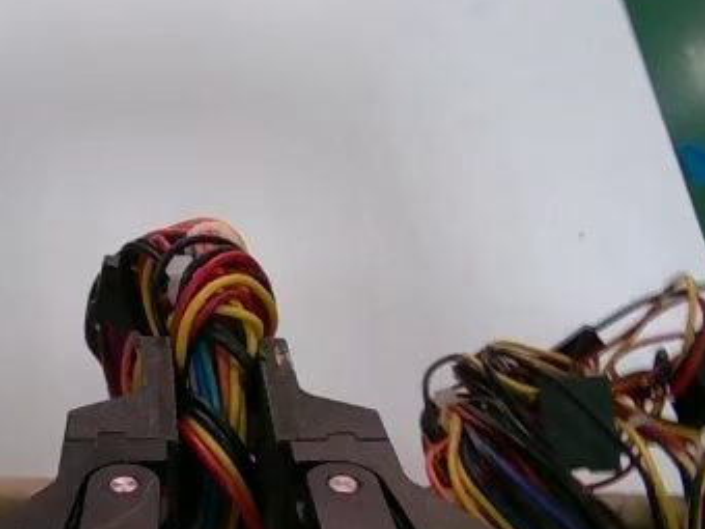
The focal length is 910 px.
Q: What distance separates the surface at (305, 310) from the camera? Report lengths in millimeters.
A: It's about 544 millimeters away.
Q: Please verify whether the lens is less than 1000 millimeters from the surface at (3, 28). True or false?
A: true
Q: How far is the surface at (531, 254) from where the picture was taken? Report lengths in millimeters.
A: 604 millimeters from the camera.
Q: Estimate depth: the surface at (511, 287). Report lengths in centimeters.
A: Around 58.6 centimeters.
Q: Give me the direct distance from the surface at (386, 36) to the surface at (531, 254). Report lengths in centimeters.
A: Looks like 19.5 centimeters.
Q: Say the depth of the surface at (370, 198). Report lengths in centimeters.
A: Close to 60.2 centimeters.
